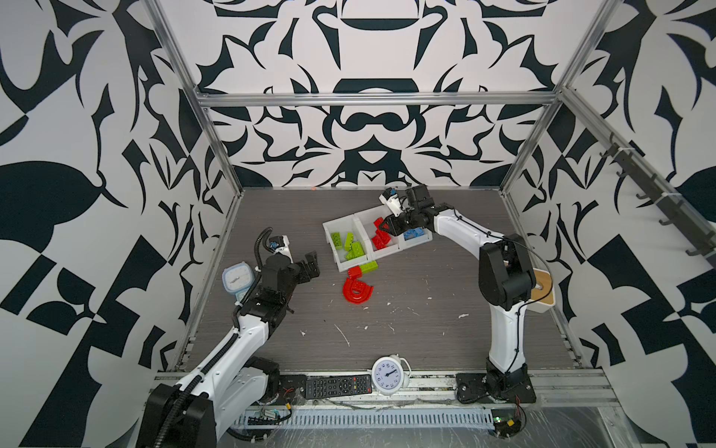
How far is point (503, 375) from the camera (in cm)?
64.6
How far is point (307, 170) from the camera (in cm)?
120.5
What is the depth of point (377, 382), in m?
0.739
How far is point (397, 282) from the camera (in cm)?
96.1
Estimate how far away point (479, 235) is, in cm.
61.0
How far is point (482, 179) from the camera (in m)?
1.247
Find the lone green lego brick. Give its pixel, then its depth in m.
(336, 236), 1.044 m
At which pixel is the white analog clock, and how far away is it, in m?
(390, 374), 0.756 m
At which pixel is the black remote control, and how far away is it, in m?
(316, 387), 0.742 m
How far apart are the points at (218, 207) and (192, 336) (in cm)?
49.6
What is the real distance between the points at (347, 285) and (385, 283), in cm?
13.1
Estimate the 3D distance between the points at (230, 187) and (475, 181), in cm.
108.8
